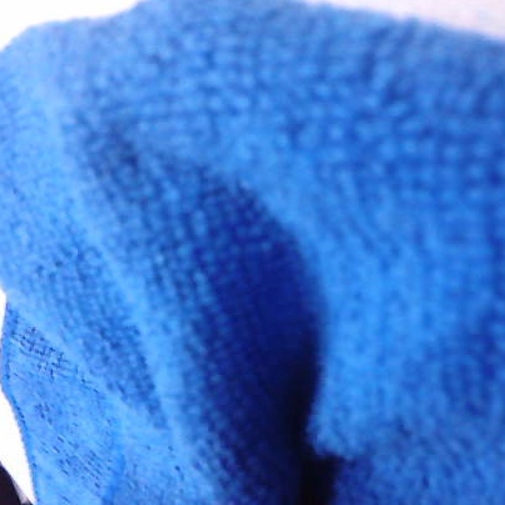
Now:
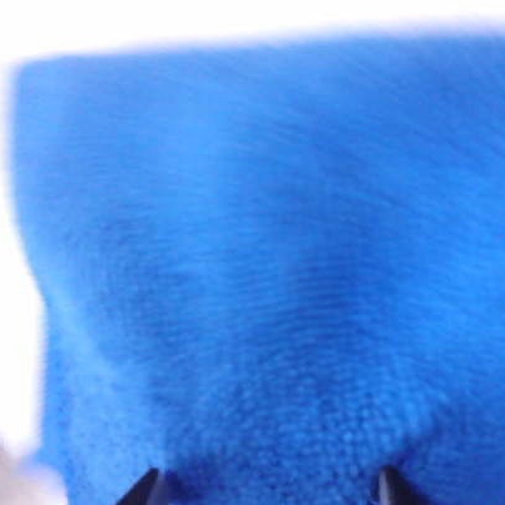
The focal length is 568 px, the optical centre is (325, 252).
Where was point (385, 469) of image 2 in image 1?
moved
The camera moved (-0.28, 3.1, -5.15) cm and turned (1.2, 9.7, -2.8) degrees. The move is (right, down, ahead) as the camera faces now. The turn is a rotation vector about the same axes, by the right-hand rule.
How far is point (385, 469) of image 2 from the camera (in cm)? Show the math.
Match in image 1: it moved, so can't triangulate
Depth by eye ≈ 10.1 cm
